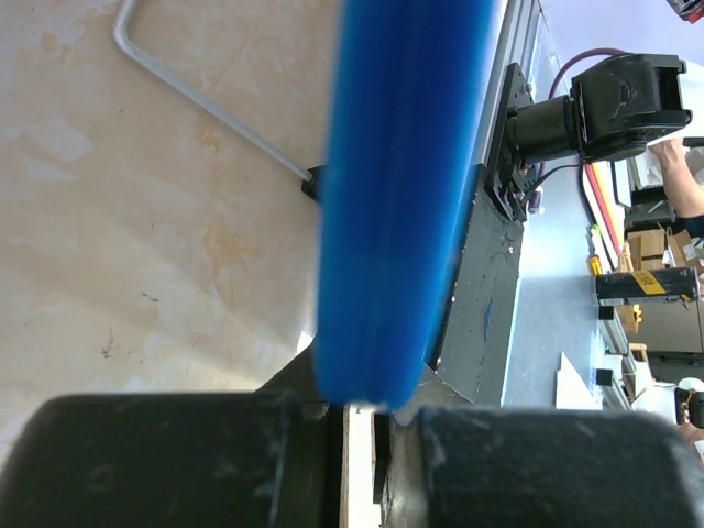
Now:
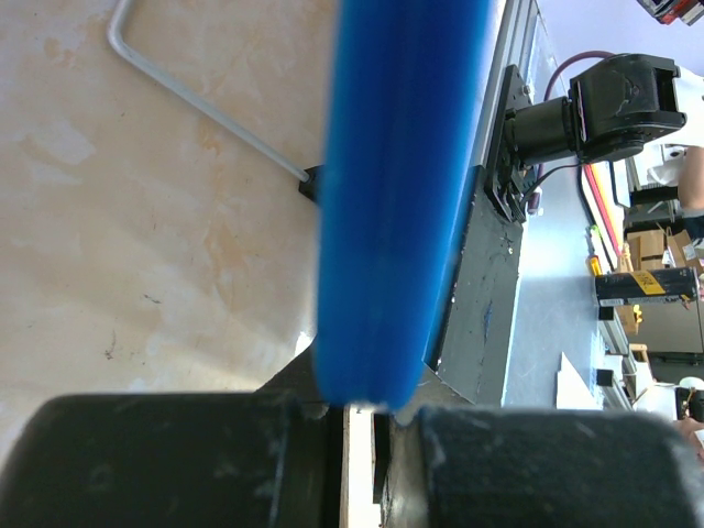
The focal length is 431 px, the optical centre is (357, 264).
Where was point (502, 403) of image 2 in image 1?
[501, 402]
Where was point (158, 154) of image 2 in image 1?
[157, 151]
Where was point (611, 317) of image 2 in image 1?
[611, 316]
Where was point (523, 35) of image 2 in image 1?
[525, 33]
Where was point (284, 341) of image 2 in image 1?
[283, 340]
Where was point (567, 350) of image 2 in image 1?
[566, 349]
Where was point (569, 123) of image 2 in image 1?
[571, 122]
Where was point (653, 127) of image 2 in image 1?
[654, 127]
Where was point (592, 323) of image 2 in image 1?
[592, 323]
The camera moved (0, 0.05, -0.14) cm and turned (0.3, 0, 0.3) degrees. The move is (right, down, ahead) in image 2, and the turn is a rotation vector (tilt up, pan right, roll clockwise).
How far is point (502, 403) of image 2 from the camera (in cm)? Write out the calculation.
Match in image 1: (501, 402)
Lens distortion: small
With the camera's turn undone = (501, 402) rotated by (-0.3, 0, -0.3) degrees = (502, 404)
Parallax in y = 404 - 403 = 1 px, too small to triangulate
Depth ≈ 40.1 cm
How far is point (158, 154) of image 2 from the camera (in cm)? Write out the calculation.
Match in image 1: (157, 151)
Lens distortion: small
With the camera's turn undone = (157, 151) rotated by (-0.3, 0, -0.3) degrees = (157, 154)
Parallax in x = 157 - 158 = -1 px, too small to triangulate
Depth ≈ 16.5 cm
